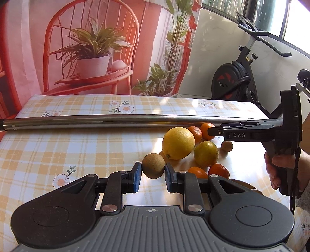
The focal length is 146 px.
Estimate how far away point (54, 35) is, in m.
0.305
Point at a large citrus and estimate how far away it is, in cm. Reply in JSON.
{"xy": [178, 143], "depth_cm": 22.8}
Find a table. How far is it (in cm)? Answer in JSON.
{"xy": [58, 147], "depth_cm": 22.9}
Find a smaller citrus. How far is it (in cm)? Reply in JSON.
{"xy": [206, 153], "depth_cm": 23.1}
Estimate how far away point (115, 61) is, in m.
0.550
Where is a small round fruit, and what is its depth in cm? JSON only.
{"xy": [153, 165], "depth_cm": 14.0}
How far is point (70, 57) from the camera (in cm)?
40.0
